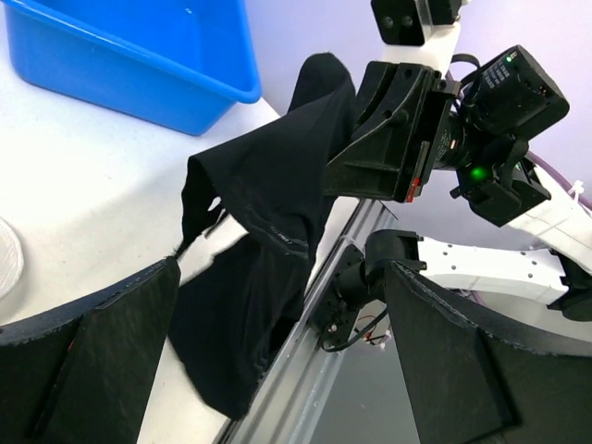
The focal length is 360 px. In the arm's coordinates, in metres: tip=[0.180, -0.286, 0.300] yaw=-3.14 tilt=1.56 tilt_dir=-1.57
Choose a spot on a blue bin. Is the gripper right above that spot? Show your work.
Blue bin: pixel (169, 64)
Spot straight below the gripper: (105, 399)
Error right in the image ≈ -0.069 m (measured parallel to the ground, though from here the point appears right of the landing spot)
Error up in the image ≈ 0.325 m
Image right, in the arm's axes = (cos(yaw), sin(yaw)) = (cos(-3.14), sin(-3.14)) = (-1.000, -0.002)
Image up, in the arm's axes = (-sin(yaw), cos(yaw)) = (0.002, -1.000)
Move = error right × image right + error up × image up = -0.069 × (-1.000, -0.002) + 0.325 × (0.002, -1.000) = (0.070, -0.325) m
New position = tip + move = (0.180, -0.286) + (0.070, -0.325) = (0.250, -0.611) m
Length of the move = √(0.070² + (-0.325)²) = 0.332 m
Lined up (within 0.02 m)? 0.332 ≥ 0.02, so no
